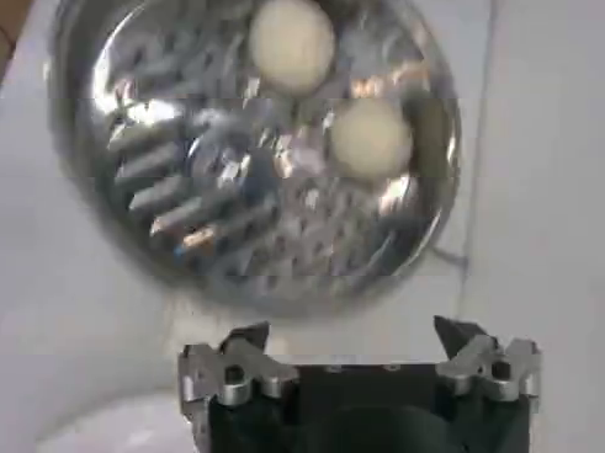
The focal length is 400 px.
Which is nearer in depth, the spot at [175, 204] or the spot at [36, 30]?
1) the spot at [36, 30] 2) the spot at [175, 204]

2)

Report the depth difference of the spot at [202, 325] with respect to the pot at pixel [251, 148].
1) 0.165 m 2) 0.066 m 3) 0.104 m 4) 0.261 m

3)

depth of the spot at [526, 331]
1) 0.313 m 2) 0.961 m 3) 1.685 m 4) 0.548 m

4)

